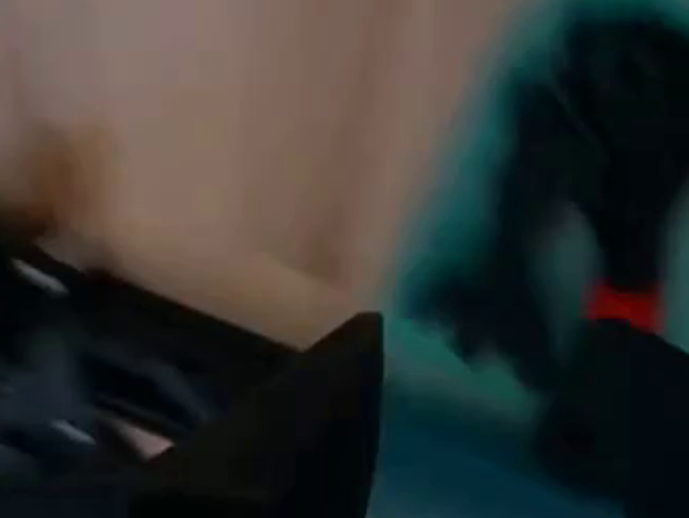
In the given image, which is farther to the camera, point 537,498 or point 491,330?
point 537,498

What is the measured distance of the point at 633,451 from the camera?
8.5 cm

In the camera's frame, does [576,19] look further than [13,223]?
No

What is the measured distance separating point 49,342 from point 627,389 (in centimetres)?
27.8

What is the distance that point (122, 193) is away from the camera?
27.7cm

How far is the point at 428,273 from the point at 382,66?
7.6cm

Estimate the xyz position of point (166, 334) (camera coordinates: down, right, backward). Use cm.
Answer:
(3.1, -7.2, -29.4)

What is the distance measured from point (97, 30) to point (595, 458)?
236 millimetres

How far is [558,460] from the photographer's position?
0.266 meters

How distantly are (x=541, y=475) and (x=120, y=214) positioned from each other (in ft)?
0.660

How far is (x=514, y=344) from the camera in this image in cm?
24.0

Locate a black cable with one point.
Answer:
(610, 227)

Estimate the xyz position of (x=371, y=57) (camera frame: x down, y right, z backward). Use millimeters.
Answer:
(-59, 8, -199)

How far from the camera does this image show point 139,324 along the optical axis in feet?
0.973

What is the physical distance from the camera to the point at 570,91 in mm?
175

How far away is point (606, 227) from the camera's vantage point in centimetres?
19.4

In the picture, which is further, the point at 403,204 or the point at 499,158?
the point at 403,204

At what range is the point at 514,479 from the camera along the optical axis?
0.275 meters
